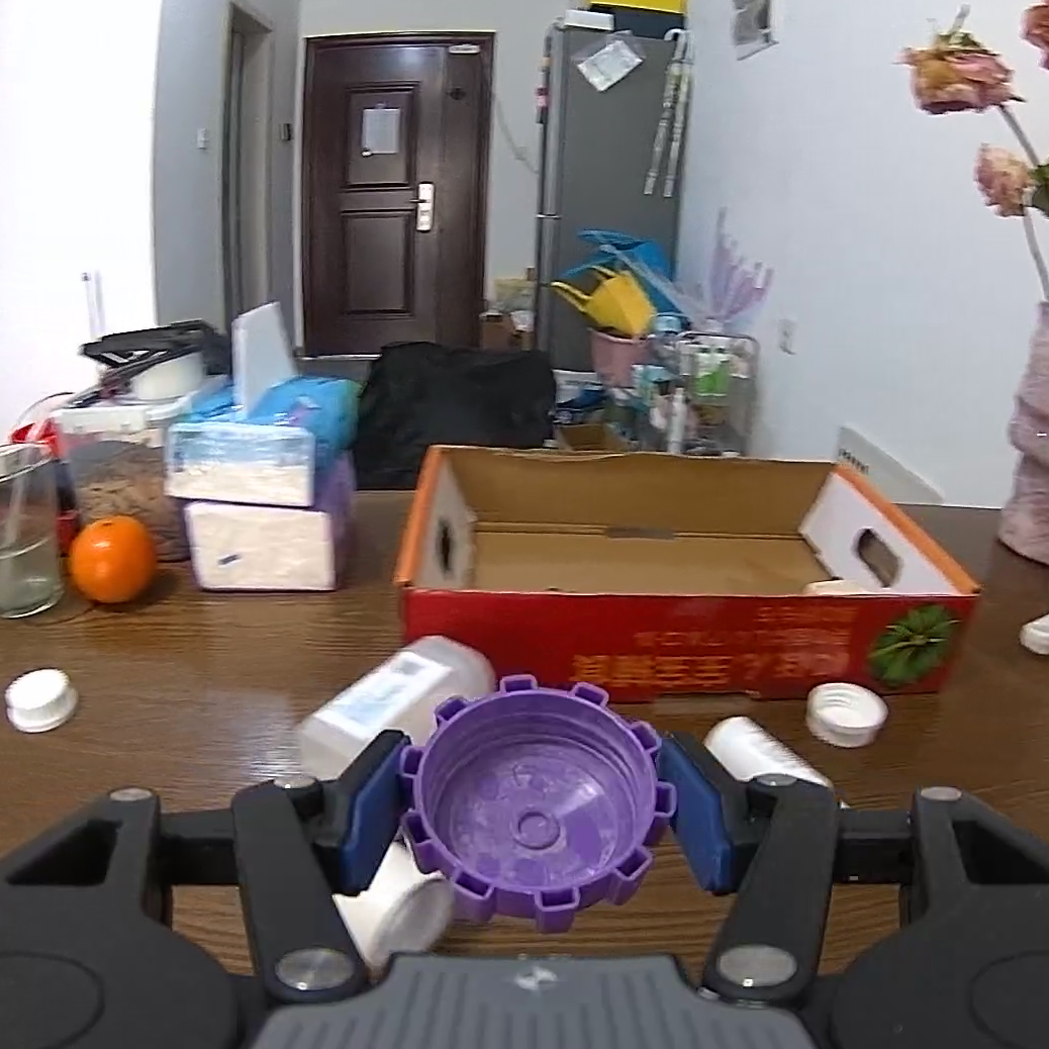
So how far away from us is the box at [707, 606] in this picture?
Somewhere near 15.1 in.

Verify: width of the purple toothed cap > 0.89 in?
yep

